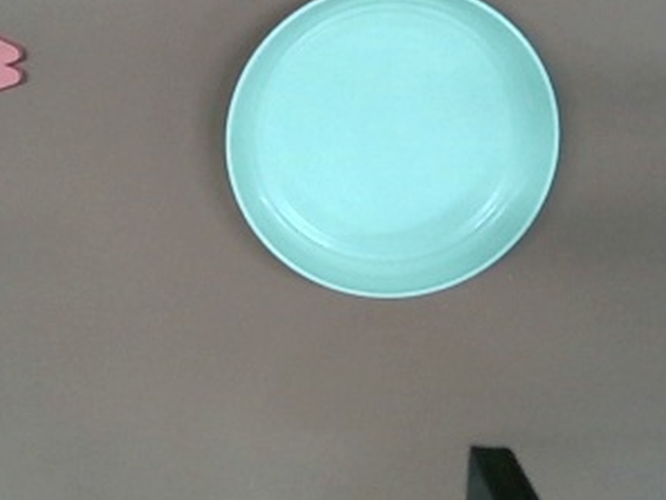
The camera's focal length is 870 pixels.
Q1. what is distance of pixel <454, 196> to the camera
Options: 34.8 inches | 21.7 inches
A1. 21.7 inches

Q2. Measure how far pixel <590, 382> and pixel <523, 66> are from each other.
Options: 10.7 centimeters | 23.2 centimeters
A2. 23.2 centimeters

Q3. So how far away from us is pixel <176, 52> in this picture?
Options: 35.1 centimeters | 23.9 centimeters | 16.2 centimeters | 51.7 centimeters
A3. 51.7 centimeters

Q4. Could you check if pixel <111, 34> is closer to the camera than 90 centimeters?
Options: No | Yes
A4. Yes

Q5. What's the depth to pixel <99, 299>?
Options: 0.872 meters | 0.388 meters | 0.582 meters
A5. 0.582 meters

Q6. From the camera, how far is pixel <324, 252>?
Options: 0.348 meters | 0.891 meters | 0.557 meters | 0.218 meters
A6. 0.557 meters

